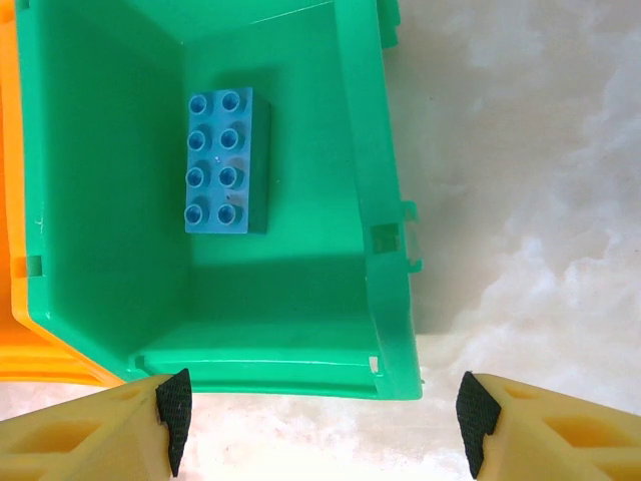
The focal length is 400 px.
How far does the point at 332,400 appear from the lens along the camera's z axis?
17.9 centimetres

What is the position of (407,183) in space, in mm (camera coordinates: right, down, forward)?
(37, -26, 170)

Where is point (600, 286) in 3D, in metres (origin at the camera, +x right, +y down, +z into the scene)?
(0.106, 0.016, 0.148)

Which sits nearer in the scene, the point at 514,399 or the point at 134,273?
the point at 514,399

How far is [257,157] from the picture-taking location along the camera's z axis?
0.176 meters

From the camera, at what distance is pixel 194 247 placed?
19.7 centimetres

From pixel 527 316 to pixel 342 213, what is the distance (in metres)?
0.086

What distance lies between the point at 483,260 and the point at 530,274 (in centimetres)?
1.8

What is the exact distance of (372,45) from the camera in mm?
96

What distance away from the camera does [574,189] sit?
15.1 cm

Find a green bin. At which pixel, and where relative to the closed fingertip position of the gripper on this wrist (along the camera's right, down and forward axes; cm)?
(110, 251), offset (-8.1, -3.3, 5.6)

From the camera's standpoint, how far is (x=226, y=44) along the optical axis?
19.4cm

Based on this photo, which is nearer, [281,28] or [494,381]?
[494,381]

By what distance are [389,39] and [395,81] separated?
17 millimetres

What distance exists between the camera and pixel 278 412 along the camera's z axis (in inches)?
7.37

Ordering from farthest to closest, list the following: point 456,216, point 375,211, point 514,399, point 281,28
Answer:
point 281,28 → point 456,216 → point 375,211 → point 514,399

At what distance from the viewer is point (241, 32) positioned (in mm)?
192

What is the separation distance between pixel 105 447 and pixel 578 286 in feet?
0.527
